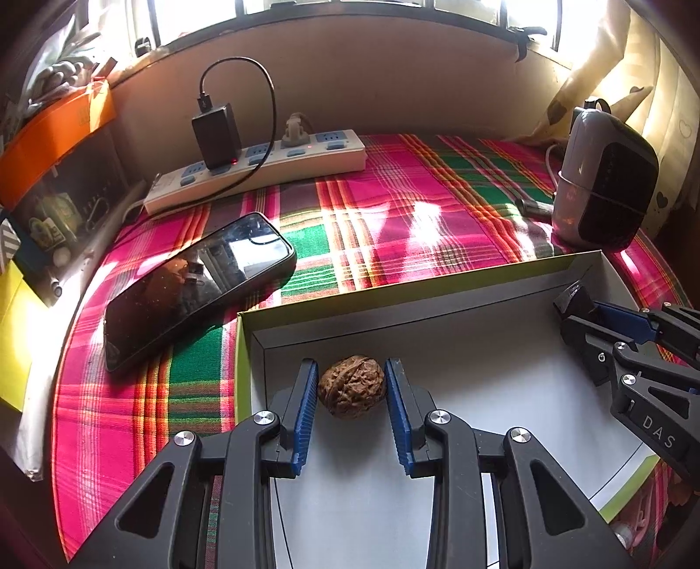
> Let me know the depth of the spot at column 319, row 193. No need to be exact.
Roughly 0.24 metres.
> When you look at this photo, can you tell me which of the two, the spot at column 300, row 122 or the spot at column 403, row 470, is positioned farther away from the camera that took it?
The spot at column 300, row 122.
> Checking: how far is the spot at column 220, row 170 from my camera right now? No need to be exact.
Roughly 0.24 metres.
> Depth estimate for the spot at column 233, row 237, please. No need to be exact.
Roughly 0.19 metres.
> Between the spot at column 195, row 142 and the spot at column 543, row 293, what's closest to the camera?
The spot at column 543, row 293.
